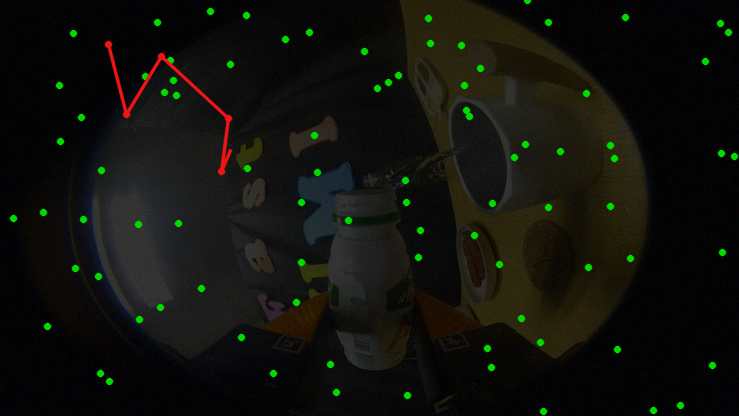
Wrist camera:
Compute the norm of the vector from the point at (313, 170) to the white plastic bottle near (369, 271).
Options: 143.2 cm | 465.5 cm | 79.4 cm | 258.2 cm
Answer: 79.4 cm
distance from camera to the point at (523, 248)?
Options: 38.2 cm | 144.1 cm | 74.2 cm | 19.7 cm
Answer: 19.7 cm
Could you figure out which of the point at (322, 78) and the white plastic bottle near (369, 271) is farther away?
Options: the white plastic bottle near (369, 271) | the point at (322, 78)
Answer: the point at (322, 78)
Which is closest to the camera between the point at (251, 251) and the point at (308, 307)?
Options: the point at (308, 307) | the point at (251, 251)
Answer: the point at (308, 307)
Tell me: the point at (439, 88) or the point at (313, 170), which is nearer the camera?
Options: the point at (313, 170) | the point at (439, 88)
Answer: the point at (439, 88)
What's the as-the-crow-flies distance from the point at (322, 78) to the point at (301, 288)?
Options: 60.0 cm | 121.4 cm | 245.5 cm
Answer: 121.4 cm
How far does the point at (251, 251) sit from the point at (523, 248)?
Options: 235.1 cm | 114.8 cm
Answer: 114.8 cm
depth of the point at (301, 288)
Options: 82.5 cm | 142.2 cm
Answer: 82.5 cm
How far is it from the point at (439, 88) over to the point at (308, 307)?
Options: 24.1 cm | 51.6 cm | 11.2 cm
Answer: 51.6 cm
